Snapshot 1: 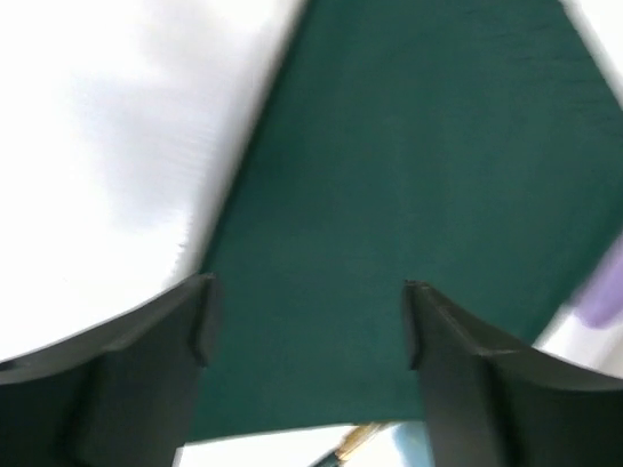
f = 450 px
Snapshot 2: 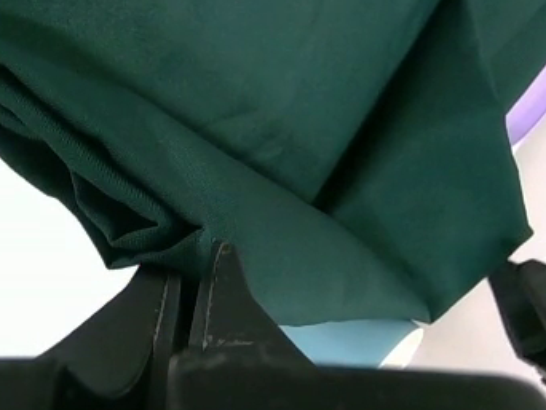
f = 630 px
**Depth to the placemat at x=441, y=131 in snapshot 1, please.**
around 29.5 centimetres

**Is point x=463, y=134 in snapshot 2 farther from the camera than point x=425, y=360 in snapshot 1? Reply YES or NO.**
YES

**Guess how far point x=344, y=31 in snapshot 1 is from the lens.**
around 22.9 centimetres

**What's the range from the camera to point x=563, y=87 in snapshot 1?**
around 33.9 centimetres

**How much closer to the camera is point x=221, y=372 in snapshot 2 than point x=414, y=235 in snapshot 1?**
29.7 centimetres

